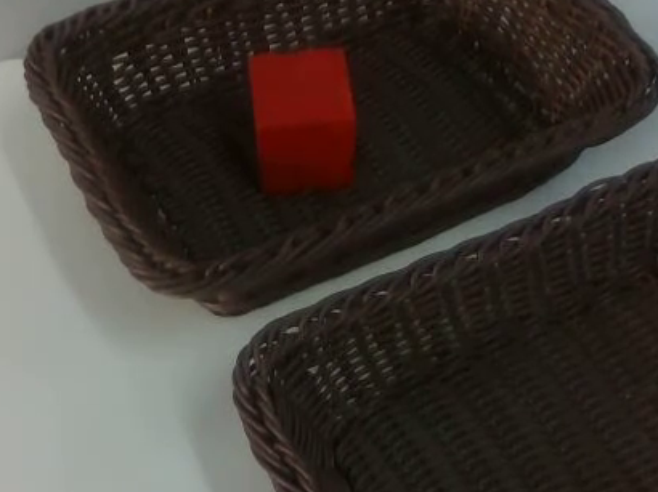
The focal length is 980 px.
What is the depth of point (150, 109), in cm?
54.9
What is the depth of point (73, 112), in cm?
47.9
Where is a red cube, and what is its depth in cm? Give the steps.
Pixel: (302, 116)
Opposite edges: (298, 52), (312, 187)
Size in pixels = √((312 − 298)² + (187 − 52)²) = 136 px
Real size ≈ 6.7 cm
Depth = focal length × real size ÷ size in pixels = 980 × 6.7 ÷ 136 = 48.3 cm
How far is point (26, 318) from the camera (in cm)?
50.5
